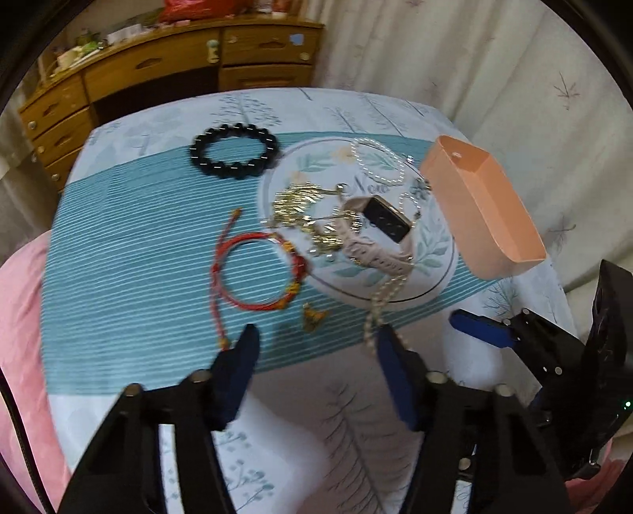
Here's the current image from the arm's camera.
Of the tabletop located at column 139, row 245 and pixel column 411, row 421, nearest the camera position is pixel column 411, row 421.
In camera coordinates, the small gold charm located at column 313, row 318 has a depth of 165 millimeters.
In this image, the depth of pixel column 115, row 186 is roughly 177 millimeters.
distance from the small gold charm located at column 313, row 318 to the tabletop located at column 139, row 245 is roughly 151 millimeters
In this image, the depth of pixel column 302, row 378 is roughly 146 millimeters.
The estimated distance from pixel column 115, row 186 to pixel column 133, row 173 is 24 millimeters.
